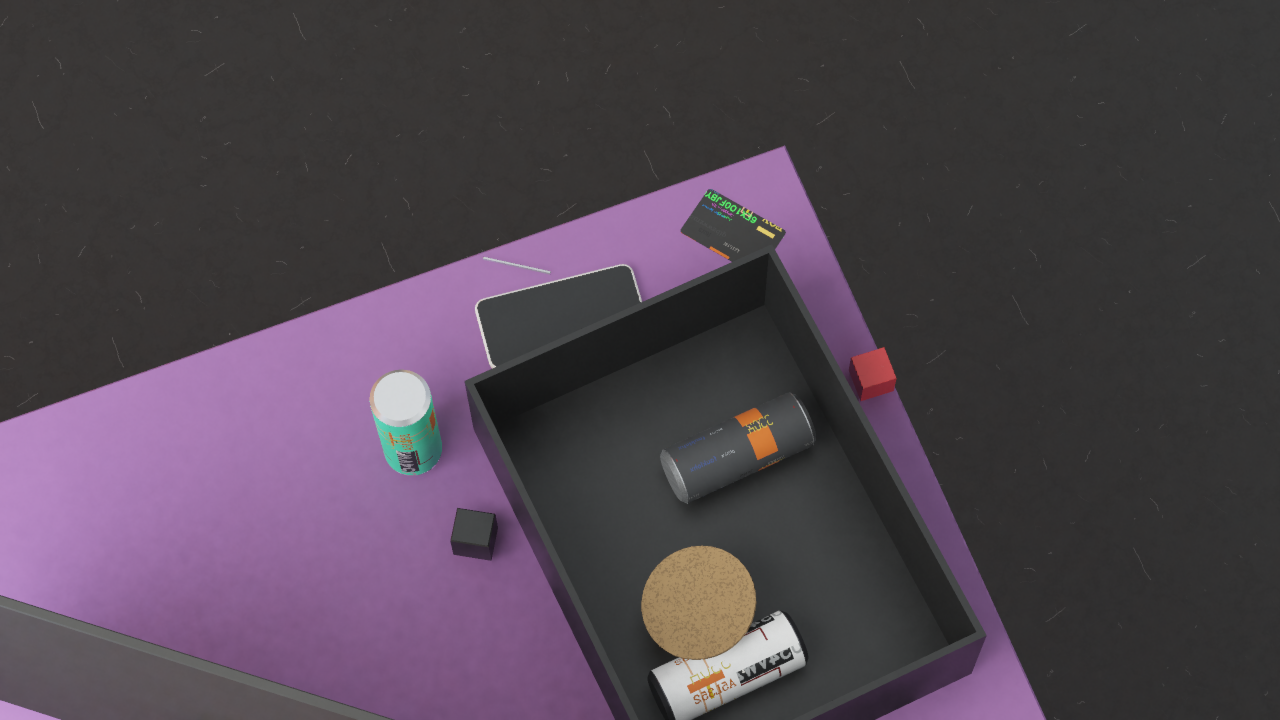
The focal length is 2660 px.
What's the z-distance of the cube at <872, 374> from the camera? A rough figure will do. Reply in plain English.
The estimated depth of the cube at <872, 374> from the camera is 2.4 m.
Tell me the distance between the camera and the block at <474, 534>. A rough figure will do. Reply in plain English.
From the look of it, the block at <474, 534> is 2.3 m from the camera.
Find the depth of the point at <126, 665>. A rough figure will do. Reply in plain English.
The camera sees the point at <126, 665> at a depth of 1.9 m.
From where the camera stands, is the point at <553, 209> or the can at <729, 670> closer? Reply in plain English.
Between the point at <553, 209> and the can at <729, 670>, the one more in the foreground is the can at <729, 670>.
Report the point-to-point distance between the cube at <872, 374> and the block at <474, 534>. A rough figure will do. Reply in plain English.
The cube at <872, 374> and the block at <474, 534> are 0.4 m apart.
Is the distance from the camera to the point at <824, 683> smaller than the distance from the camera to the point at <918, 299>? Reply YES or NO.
YES
